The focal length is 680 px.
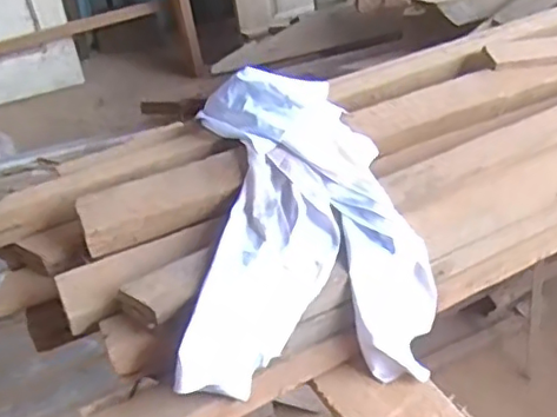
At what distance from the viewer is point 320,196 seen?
0.769m

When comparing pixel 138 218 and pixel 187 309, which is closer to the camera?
pixel 187 309

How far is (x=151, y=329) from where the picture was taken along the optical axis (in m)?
0.691

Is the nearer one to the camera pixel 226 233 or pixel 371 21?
pixel 226 233

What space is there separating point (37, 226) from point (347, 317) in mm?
374

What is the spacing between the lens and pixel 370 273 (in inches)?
28.11

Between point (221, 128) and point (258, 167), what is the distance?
0.364ft

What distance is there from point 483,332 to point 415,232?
3.836ft

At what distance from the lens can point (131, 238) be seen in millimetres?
765

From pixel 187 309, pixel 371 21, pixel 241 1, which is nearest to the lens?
pixel 187 309

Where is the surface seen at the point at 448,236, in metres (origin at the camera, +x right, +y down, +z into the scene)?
(0.193, 0.032, 0.770)

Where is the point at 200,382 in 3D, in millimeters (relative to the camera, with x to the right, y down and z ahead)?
(-75, 167, 660)

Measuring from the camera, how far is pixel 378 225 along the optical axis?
0.743 m

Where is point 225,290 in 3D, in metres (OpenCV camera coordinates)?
(-0.053, 0.083, 0.691)

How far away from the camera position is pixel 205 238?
2.542 ft

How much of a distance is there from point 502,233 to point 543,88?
254 millimetres

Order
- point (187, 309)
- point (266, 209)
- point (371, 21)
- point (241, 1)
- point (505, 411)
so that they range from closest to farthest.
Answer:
point (187, 309), point (266, 209), point (505, 411), point (371, 21), point (241, 1)

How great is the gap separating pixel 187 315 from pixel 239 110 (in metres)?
0.317

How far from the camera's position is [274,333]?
68.5 centimetres

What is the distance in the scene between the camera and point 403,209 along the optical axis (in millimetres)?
763

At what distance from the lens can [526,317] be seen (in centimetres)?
175.7

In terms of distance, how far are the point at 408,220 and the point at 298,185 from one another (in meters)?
0.130

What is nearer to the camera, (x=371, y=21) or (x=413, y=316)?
(x=413, y=316)
